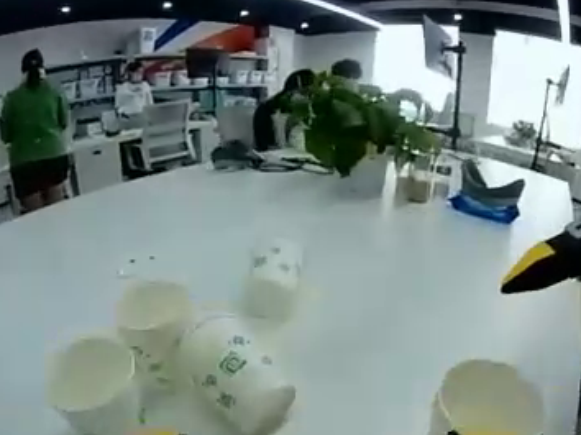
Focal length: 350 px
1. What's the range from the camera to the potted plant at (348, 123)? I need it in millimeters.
752 millimeters
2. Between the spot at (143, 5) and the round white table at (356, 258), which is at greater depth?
the spot at (143, 5)
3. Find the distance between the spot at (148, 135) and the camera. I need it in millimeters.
2756 millimeters
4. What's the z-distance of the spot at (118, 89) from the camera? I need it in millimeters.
3721 millimeters
